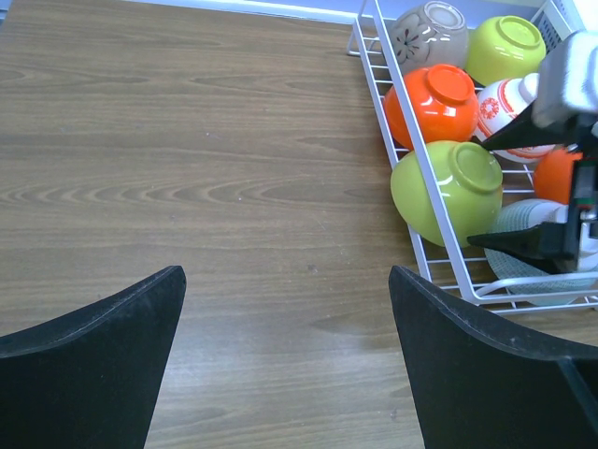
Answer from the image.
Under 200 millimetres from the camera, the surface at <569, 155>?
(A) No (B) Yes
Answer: (A) No
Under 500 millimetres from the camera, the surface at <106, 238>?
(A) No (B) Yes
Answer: (B) Yes
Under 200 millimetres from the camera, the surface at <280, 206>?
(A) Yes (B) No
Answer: (B) No
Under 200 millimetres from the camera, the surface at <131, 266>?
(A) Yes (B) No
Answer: (B) No
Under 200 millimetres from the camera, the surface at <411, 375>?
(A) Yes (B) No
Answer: (A) Yes
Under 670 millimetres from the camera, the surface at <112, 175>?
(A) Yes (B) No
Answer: (A) Yes
